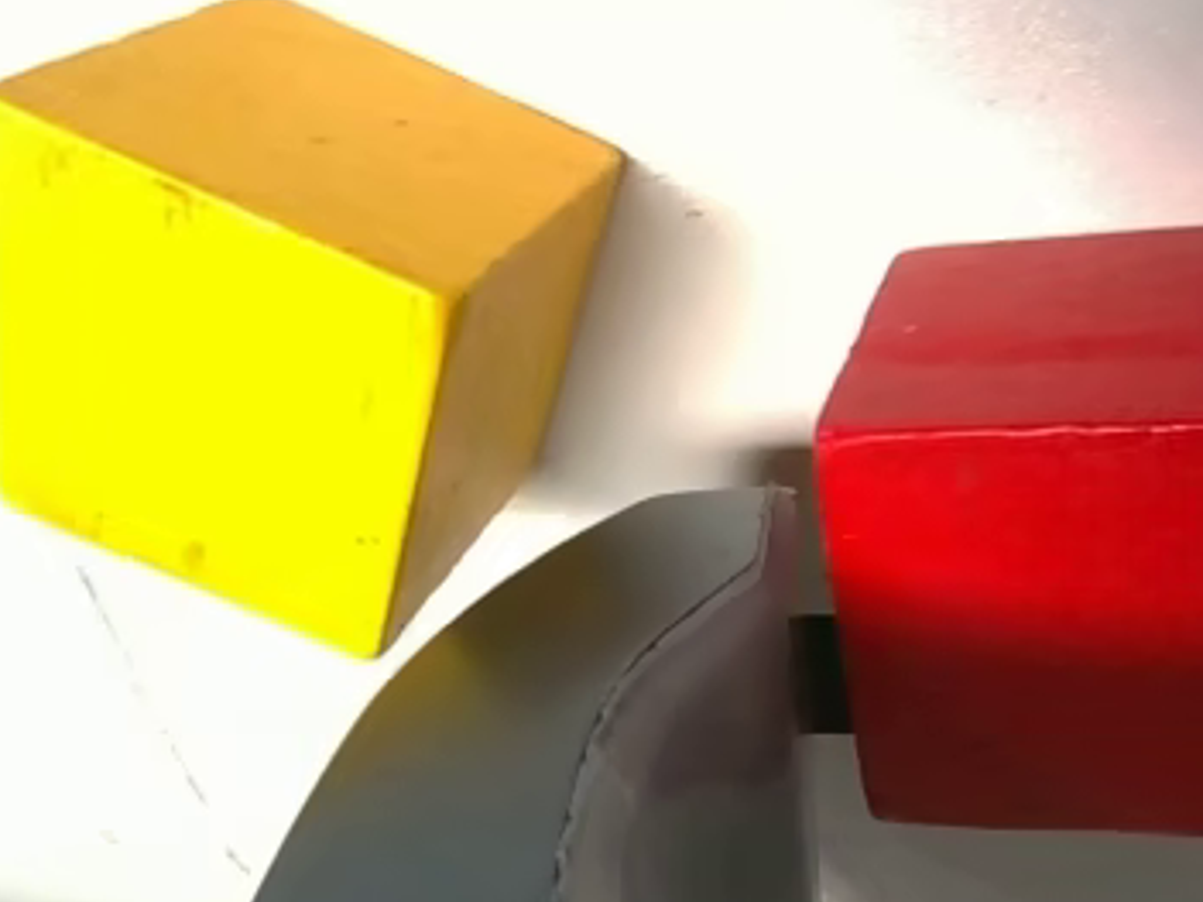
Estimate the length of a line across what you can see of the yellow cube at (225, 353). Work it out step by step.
True size: about 5.5 cm
Endpoints: (134, 562), (366, 34)
Size in pixels = sqrt((366 - 134)^2 + (562 - 34)^2) = 577 px
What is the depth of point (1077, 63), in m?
0.119
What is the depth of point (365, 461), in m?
0.112
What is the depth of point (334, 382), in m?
0.109
